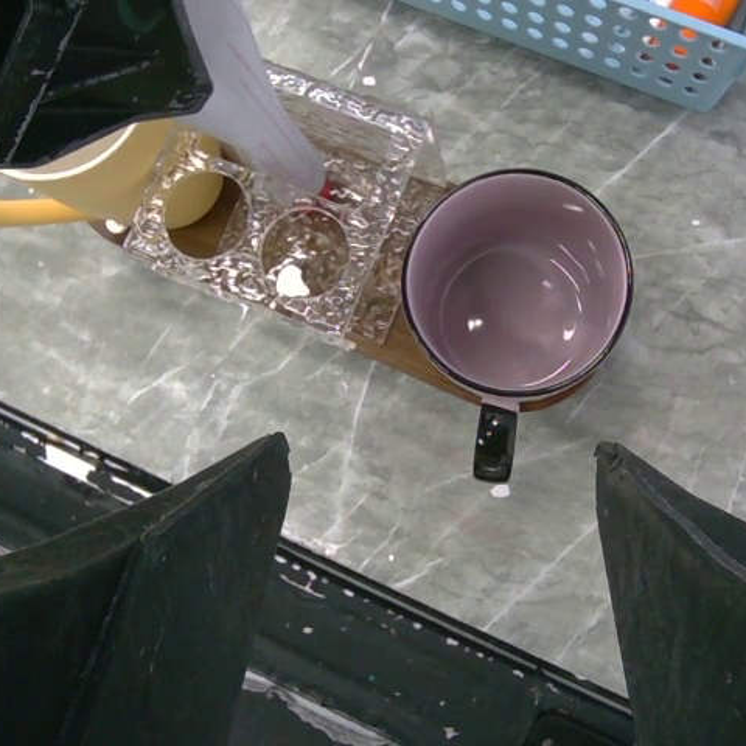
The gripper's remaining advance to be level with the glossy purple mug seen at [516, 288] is 16.6 centimetres.
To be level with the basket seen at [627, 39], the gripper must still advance 25.2 centimetres.
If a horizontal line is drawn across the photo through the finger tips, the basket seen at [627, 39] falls above it.
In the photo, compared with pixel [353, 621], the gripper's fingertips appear higher.
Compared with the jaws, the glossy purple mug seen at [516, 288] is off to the right.
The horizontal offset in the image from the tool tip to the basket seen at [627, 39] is 8.5 centimetres right.
